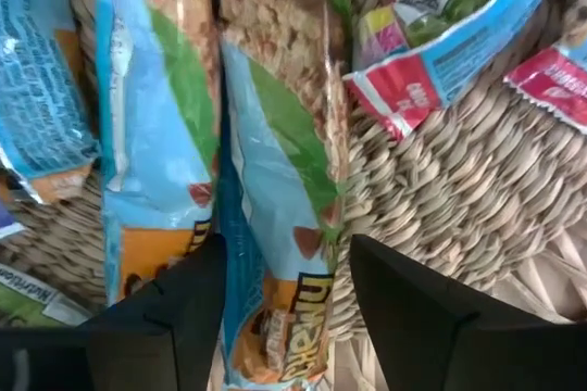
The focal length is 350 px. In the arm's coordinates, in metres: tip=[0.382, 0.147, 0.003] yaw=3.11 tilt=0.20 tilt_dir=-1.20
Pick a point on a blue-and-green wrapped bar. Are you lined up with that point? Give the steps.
Blue-and-green wrapped bar: at (275, 196)
Where the gripper would land: (295, 253)
Error right in the picture ~ -0.006 m
Error up in the picture ~ 0.022 m
Picture right, in the arm's axes = (cos(yaw), sin(yaw)) = (cos(3.11), sin(3.11)) = (-1.000, 0.032)
Picture up, in the arm's axes = (-sin(yaw), cos(yaw)) = (-0.032, -1.000)
Move = error right * picture right + error up * picture up = -0.006 * (-1.000, 0.032) + 0.022 * (-0.032, -1.000) = (0.005, -0.022) m
Goal = tip + move = (0.382, 0.147) + (0.005, -0.022) = (0.387, 0.125) m
Length of the move = sqrt(0.005**2 + (-0.022)**2) = 0.023 m
Lined up (within 0.02 m)? 0.023 >= 0.02, so no
